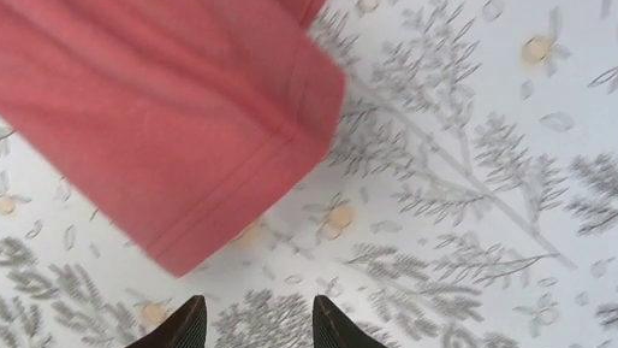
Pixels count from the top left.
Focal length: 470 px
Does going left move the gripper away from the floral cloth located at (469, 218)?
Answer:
yes
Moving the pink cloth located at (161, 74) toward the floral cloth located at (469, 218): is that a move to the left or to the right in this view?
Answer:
right
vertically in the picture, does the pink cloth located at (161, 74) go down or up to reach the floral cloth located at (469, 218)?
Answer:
down
